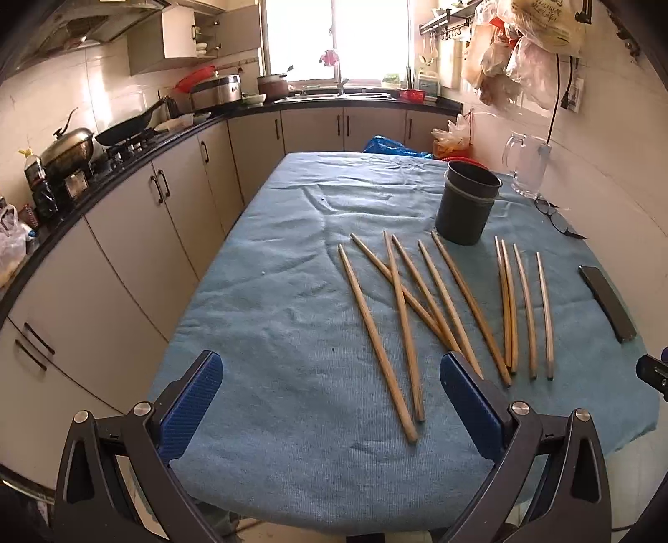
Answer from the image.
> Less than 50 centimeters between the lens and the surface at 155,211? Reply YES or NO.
NO
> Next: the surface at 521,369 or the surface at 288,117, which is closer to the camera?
surface at 521,369
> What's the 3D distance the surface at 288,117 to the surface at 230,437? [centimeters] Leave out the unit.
157.1
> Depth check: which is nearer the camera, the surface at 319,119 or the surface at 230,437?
surface at 230,437
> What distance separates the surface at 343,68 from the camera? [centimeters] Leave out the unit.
148.0
